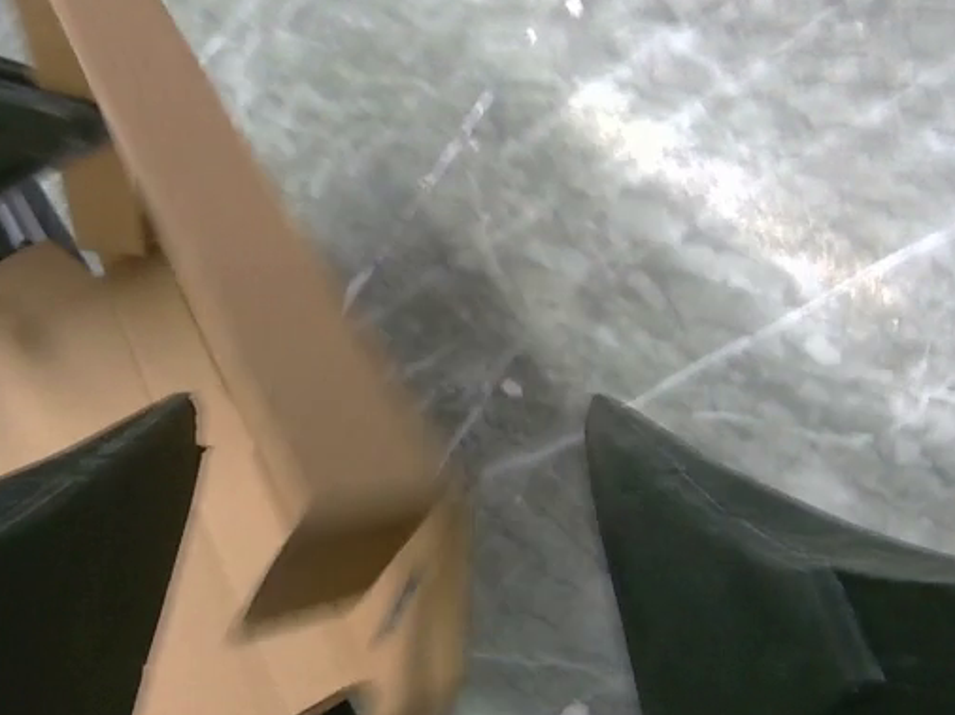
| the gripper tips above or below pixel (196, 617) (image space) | above |
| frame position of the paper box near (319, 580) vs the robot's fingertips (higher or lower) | lower |
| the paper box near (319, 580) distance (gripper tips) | 3 centimetres |
